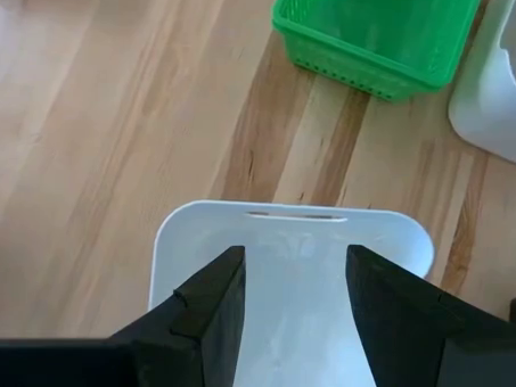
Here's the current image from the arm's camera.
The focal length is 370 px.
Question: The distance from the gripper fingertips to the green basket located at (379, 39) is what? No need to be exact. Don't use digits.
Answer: Twenty-four centimetres

